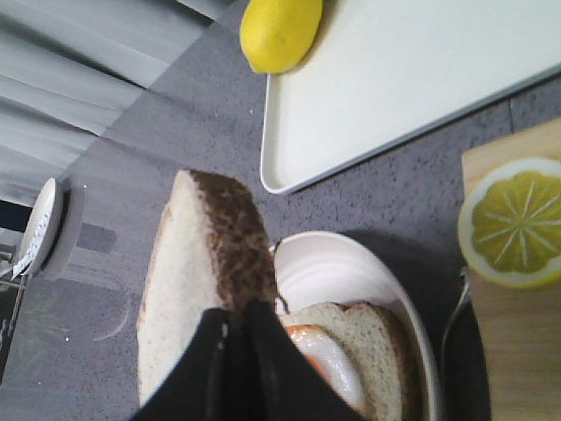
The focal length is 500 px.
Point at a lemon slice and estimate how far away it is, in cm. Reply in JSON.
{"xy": [510, 216], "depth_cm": 22.1}
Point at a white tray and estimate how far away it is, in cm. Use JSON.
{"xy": [411, 52], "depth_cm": 33.0}
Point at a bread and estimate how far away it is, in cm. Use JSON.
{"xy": [210, 259], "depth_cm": 12.2}
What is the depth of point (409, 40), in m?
0.336
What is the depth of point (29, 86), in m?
0.848
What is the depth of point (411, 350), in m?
0.242
